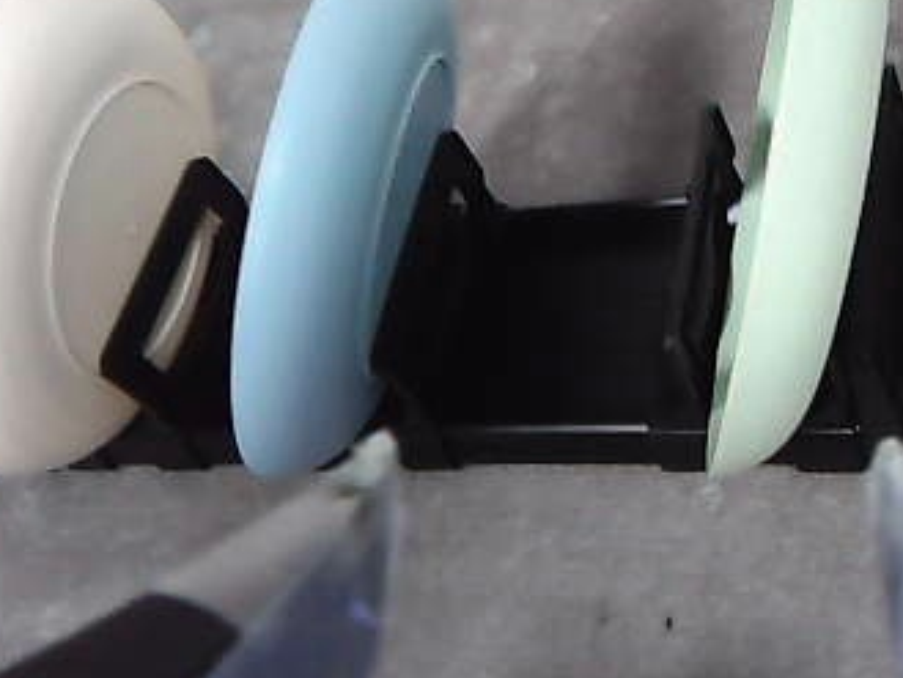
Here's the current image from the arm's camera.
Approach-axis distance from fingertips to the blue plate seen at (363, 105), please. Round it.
24 centimetres
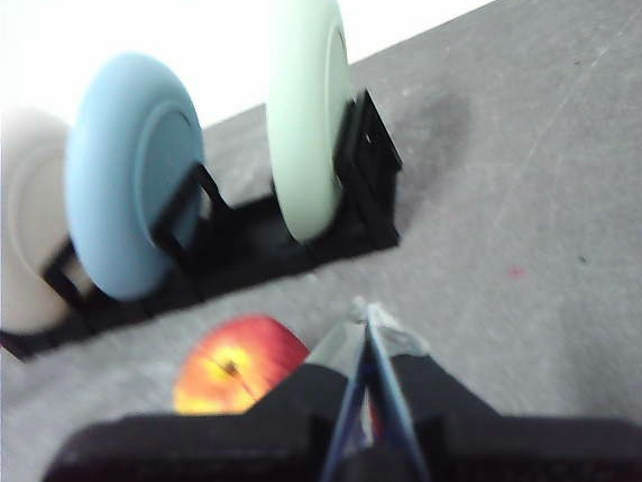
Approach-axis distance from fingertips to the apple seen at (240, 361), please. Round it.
10 centimetres
